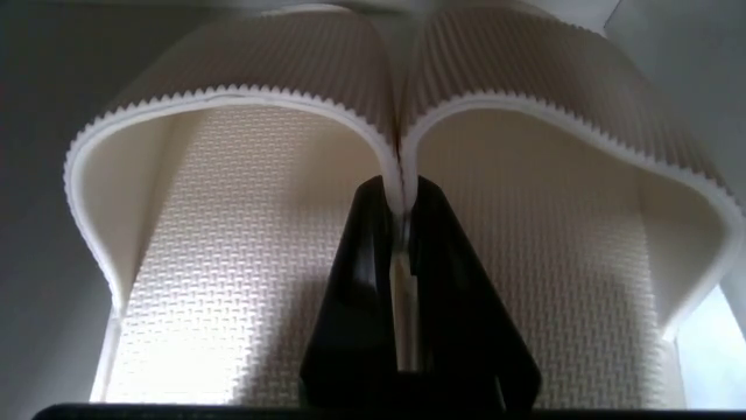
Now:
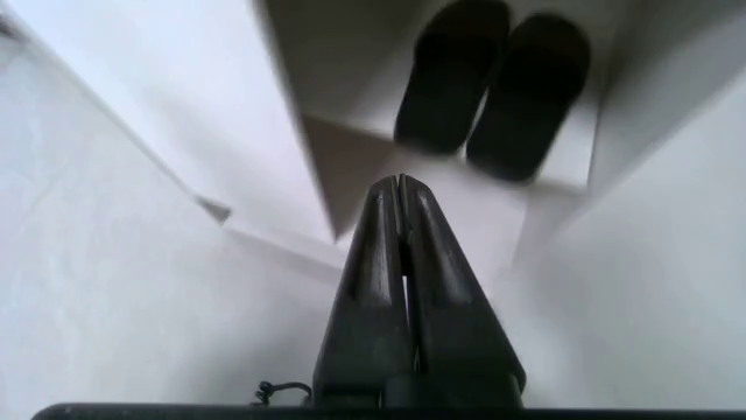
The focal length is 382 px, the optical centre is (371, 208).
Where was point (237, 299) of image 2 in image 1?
out of view
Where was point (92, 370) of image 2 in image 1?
out of view
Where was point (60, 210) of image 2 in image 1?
out of view
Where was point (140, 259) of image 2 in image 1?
out of view
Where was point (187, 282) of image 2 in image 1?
out of view
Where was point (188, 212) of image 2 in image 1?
out of view
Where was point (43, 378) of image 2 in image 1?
out of view
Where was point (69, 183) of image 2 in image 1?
out of view
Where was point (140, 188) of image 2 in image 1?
out of view
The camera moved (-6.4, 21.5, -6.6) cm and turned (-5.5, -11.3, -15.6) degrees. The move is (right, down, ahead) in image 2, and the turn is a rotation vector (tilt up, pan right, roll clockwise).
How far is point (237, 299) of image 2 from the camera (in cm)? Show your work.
Match in image 1: out of view, so can't triangulate
Depth ≈ 71.0 cm
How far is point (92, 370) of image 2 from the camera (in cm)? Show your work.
Match in image 1: out of view, so can't triangulate
Depth ≈ 69.2 cm
